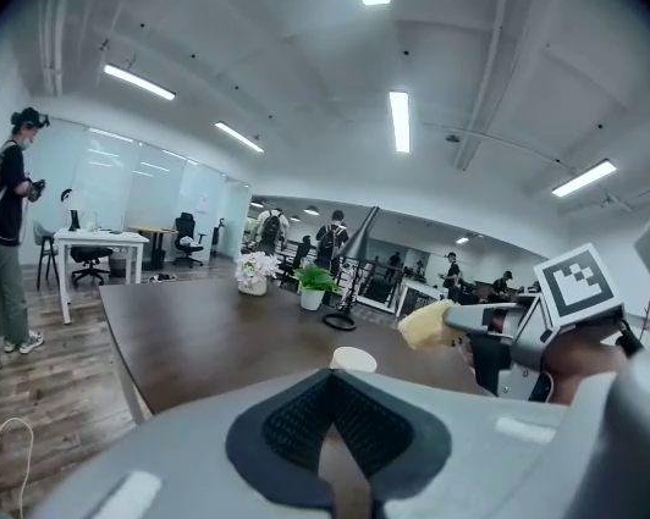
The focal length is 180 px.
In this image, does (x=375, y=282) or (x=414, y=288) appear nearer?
(x=414, y=288)

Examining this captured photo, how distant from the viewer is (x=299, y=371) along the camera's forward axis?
1.185 feet

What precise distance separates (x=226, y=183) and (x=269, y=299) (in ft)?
17.156

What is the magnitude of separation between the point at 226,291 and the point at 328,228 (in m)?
2.275

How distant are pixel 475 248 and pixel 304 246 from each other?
4.197m

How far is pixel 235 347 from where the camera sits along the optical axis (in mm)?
384

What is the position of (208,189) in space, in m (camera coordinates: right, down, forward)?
(-2.840, -1.755, 4.025)

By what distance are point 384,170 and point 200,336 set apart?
4073 millimetres

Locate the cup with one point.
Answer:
[353, 359]

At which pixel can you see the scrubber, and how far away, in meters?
(429, 324), 0.228 meters

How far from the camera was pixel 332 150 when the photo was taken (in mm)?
3963

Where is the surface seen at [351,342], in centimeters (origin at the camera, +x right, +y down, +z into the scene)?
(8.6, 27.1, 56.2)

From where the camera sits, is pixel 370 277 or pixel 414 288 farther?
pixel 370 277

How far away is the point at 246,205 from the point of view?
15.877 feet

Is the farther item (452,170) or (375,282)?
(375,282)

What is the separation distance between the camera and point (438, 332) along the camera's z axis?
21.1 cm

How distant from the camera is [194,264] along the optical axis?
12.399 feet

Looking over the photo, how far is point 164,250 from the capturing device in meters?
2.992

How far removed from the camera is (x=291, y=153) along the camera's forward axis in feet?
14.509
